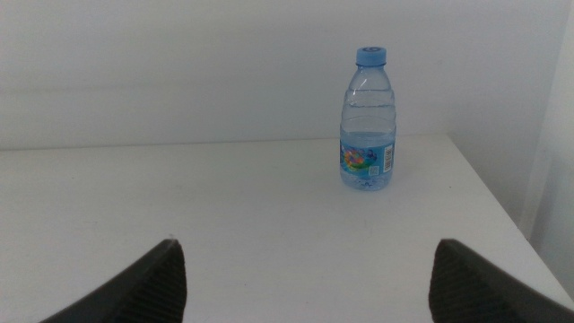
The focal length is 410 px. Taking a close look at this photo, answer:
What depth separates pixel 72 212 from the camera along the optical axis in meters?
0.49

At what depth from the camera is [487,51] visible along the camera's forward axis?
1.930 ft

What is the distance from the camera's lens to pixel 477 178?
52.7 centimetres

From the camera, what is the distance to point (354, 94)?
46.4cm

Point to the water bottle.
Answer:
(368,121)

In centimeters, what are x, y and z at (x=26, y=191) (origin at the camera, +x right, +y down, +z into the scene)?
(-34.4, 4.1, 53.8)

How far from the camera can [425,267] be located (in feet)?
1.25

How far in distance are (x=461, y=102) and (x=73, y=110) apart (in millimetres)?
605

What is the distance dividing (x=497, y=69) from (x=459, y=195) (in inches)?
9.04

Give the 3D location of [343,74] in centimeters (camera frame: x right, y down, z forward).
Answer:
(8.4, -13.0, 61.2)

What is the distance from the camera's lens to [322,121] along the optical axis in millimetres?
649

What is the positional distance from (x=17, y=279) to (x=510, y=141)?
685 millimetres

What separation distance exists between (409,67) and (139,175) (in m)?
0.42

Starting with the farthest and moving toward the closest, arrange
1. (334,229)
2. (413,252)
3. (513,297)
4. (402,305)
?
(334,229)
(413,252)
(402,305)
(513,297)

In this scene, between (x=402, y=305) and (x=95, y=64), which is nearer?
(x=402, y=305)

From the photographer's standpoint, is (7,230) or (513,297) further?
(7,230)

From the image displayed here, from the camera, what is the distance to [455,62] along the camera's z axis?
1.962 ft

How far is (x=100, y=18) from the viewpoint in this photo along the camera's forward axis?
0.58 metres
